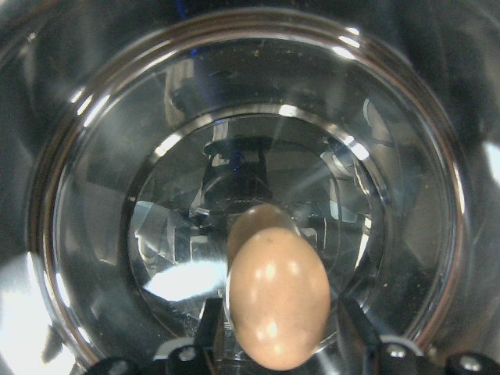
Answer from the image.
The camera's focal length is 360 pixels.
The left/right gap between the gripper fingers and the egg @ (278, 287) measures 0.3 cm left.
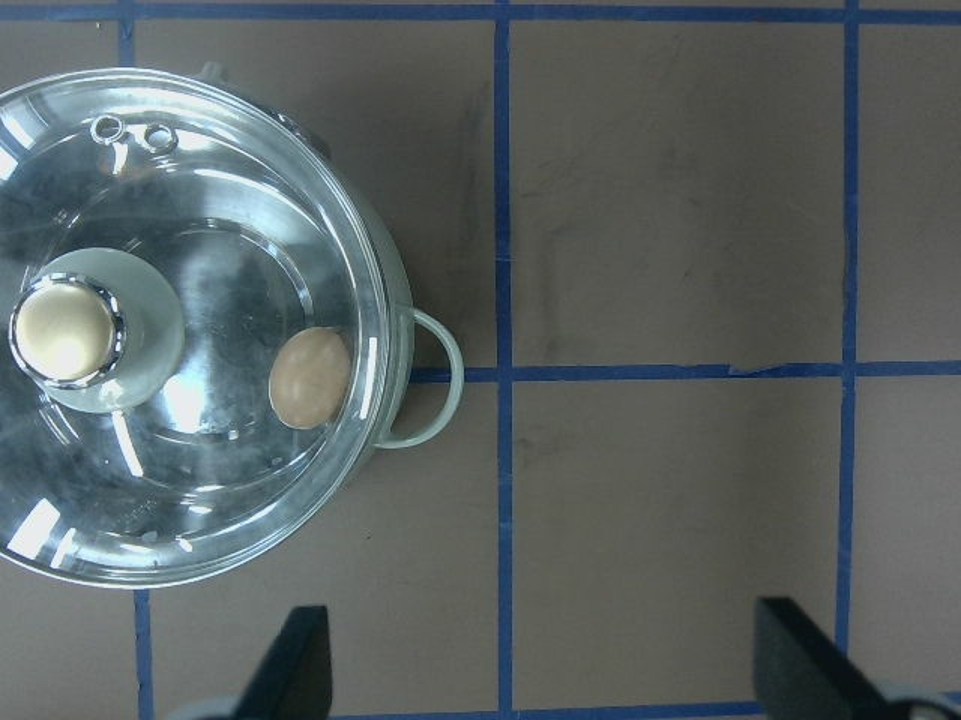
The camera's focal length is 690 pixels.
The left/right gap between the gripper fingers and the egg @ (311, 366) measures 10.5 cm left.
